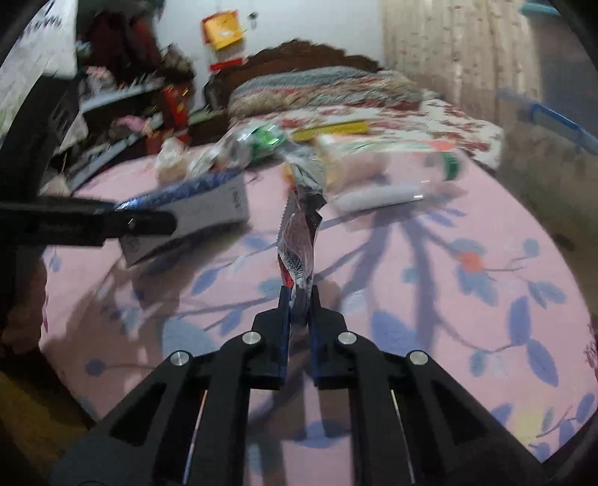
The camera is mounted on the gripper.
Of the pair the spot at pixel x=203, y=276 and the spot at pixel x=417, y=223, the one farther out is the spot at pixel x=417, y=223.
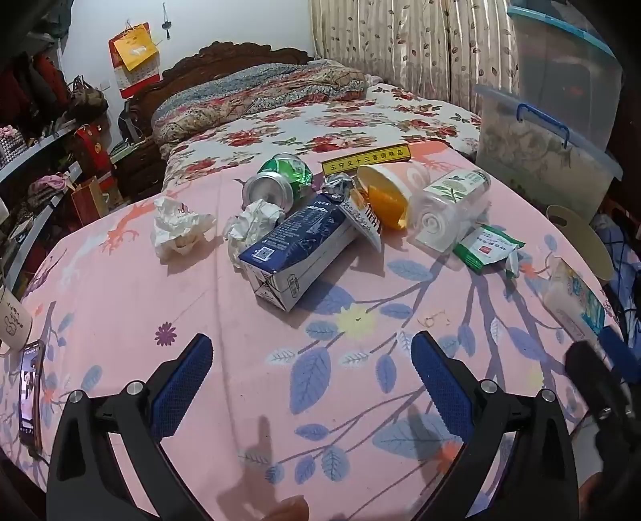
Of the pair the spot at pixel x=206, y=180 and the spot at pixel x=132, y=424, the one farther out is the spot at pixel x=206, y=180.
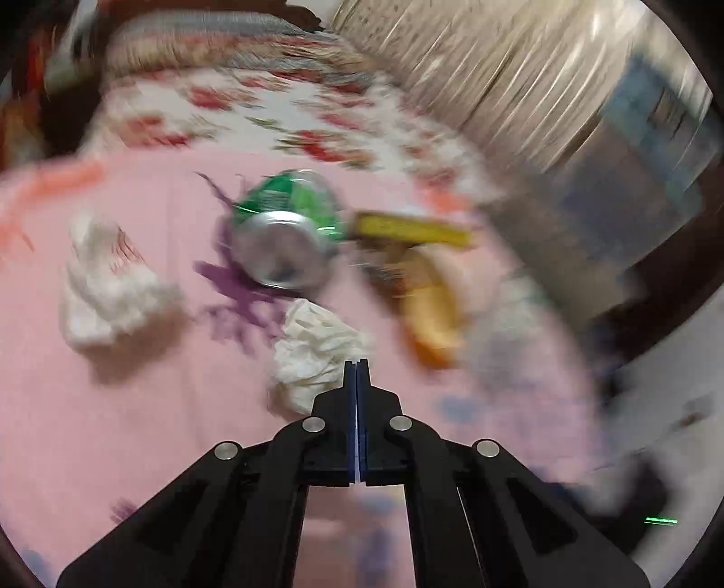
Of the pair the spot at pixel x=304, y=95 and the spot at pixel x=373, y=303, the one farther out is the spot at pixel x=304, y=95.
